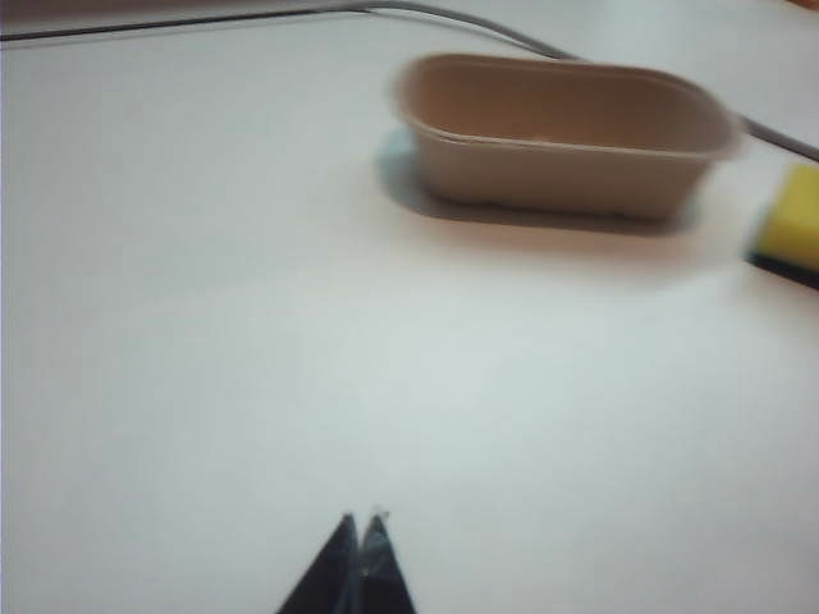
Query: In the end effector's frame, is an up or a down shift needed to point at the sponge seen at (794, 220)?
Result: Down
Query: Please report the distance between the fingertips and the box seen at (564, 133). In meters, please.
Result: 0.328 metres
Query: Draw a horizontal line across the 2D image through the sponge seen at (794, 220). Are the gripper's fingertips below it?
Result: Yes
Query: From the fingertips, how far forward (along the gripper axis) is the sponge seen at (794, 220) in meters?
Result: 0.207 metres
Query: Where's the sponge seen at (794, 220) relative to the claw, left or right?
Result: Right
